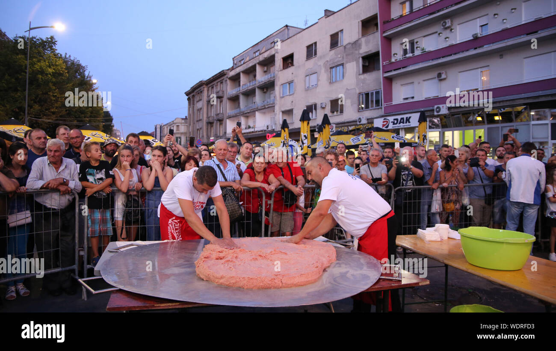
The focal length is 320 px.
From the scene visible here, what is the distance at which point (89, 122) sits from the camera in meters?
31.8

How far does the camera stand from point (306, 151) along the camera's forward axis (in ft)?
34.3

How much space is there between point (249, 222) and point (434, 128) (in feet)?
62.9

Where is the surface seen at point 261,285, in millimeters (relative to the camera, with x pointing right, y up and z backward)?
(-117, -805, -2316)

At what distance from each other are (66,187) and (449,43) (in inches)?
882

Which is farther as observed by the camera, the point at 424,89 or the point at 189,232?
the point at 424,89

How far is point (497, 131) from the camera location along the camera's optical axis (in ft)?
59.3

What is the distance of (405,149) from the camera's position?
23.1 feet

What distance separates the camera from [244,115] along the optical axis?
142 ft

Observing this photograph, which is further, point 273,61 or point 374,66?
point 273,61

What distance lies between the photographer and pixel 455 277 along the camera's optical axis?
18.5 ft

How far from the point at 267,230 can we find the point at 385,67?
69.0 feet

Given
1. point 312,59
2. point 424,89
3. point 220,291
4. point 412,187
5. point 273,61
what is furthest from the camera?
point 273,61

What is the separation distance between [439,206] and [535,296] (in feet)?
14.6

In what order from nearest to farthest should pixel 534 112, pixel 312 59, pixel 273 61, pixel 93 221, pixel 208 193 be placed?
1. pixel 208 193
2. pixel 93 221
3. pixel 534 112
4. pixel 312 59
5. pixel 273 61

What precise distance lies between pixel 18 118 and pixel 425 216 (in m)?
27.7

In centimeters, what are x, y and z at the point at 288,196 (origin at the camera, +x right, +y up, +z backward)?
(19, -37, -567)

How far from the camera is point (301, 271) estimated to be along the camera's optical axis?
7.95ft

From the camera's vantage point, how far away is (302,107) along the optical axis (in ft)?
104

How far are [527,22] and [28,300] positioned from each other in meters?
22.3

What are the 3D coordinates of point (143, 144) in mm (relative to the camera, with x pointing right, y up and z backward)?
(-3052, 708, -7207)

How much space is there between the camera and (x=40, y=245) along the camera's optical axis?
470cm

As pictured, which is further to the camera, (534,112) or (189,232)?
(534,112)
